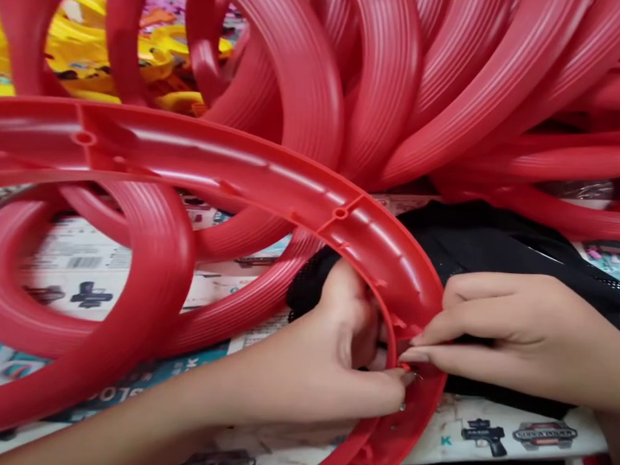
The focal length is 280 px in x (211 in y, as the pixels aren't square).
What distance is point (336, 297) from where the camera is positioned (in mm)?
143

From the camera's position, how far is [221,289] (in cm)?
28.5

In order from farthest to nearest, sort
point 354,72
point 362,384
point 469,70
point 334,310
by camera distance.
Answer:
point 354,72 → point 469,70 → point 334,310 → point 362,384

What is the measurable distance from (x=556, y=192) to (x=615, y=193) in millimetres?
75

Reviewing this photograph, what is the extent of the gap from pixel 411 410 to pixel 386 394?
6.0 centimetres

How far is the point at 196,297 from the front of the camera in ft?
0.944

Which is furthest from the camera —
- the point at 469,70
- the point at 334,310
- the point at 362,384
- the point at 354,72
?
the point at 354,72

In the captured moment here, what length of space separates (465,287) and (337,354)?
74 mm

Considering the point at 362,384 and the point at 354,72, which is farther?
the point at 354,72

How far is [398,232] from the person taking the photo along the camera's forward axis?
0.145m

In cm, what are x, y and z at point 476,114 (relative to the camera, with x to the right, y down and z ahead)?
(10.2, -10.0, 16.3)

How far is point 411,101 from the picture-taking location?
0.194 meters

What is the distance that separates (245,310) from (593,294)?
0.291 metres

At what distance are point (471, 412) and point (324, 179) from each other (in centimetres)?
23.8

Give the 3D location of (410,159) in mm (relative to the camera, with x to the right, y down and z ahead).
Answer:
(71, -71, 199)

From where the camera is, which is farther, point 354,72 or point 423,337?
point 354,72

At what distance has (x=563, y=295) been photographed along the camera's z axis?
0.089 meters

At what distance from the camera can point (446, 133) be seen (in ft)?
0.584

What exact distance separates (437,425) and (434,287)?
15.0 cm

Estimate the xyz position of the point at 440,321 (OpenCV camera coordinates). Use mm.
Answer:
(59, 55, 116)

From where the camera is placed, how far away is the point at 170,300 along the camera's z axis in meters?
0.246

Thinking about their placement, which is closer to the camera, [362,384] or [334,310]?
[362,384]

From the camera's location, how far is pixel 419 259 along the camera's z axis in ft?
0.471
